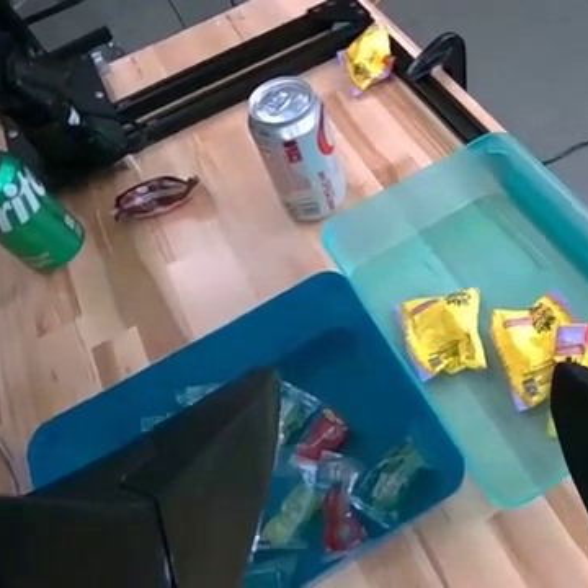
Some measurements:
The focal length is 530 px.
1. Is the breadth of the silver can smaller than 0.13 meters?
yes
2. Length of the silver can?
roughly 0.13 meters
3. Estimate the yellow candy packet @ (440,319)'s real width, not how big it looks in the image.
roughly 0.06 meters
